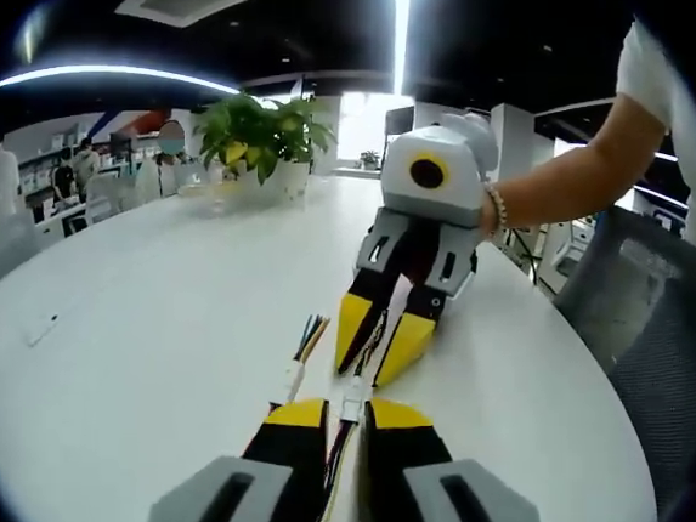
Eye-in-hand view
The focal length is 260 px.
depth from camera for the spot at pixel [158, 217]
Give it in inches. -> About 21.9 in from the camera.
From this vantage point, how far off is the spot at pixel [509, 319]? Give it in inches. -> Depth: 8.7 in.
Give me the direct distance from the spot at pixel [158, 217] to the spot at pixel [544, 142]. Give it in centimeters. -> It comes to 599.5 cm.
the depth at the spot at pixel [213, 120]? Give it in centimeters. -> The spot at pixel [213, 120] sits about 51.9 cm away.
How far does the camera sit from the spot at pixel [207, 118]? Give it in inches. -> I'd say 20.6 in.
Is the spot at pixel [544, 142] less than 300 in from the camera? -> Yes
